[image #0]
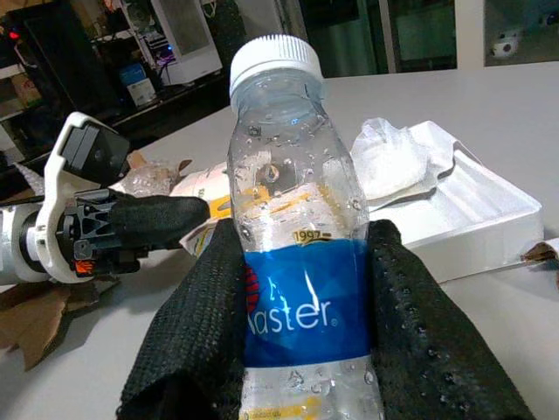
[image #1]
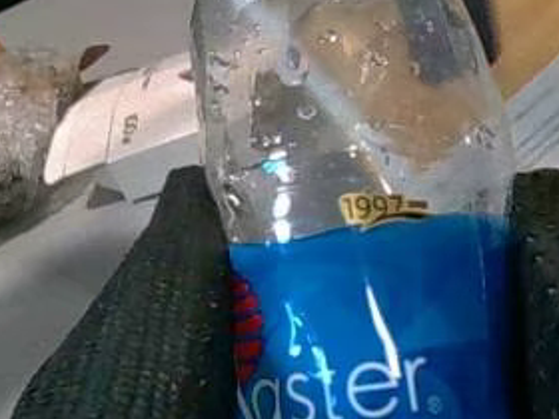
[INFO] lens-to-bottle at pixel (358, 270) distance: 7.5 cm
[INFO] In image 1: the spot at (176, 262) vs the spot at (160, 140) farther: The spot at (160, 140)
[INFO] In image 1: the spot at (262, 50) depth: 8.6 cm
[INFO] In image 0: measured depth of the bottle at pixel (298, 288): 7.2 cm
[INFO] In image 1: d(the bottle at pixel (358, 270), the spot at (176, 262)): 1.7 cm
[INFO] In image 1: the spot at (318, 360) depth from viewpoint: 7.4 cm
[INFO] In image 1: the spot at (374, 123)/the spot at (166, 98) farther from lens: The spot at (166, 98)
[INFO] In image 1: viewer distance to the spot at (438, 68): 8.6 cm
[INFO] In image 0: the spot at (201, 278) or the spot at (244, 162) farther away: The spot at (244, 162)
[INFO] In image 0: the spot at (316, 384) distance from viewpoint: 7.0 cm
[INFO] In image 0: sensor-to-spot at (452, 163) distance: 23.2 cm
